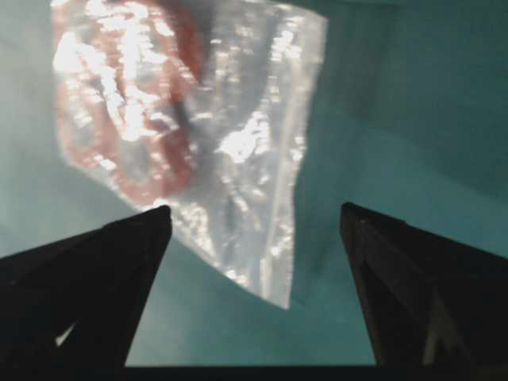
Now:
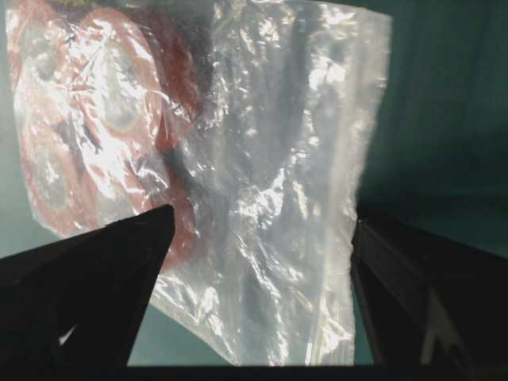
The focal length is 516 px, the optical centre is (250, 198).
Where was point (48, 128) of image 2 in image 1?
[82, 83]
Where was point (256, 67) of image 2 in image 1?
[242, 45]
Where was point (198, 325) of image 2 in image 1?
[189, 237]
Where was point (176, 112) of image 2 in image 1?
[185, 75]
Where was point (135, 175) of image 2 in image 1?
[150, 121]
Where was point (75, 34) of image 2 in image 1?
[111, 12]
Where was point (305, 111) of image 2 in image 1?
[271, 77]
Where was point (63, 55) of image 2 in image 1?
[100, 27]
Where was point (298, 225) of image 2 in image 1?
[261, 159]
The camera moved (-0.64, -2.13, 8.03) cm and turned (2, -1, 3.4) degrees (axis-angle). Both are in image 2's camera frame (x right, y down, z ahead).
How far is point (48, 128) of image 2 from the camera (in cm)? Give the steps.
Same point in image 1: (82, 83)
Lens distortion: small
Corrected for the turn = (82, 83) rotated by (-2, 1, -3.4) degrees = (87, 112)
Parallax in x = 87 - 48 = 39 px
Pixels from centre = 87 - 250 = -163 px
Depth = (focal length * move right - pixels from centre * move ahead) / parallax = (516 * (-0.64) - (-163) * 8.03) / 39 = (-330.24 - (-1308.89)) / 39 = 978.65 / 39 = 25.1 cm
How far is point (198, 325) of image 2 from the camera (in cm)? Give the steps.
Same point in image 1: (189, 237)
Lens distortion: small
Corrected for the turn = (189, 237) rotated by (-2, 1, -3.4) degrees = (201, 258)
Parallax in y = 258 - 325 = -67 px
Pixels from centre = 258 - 198 = 60 px
Depth = (focal length * move down - pixels from centre * move ahead) / parallax = (516 * (-2.13) - 60 * 8.03) / (-67) = (-1099.08 - 481.8) / (-67) = -1580.88 / (-67) = 23.6 cm
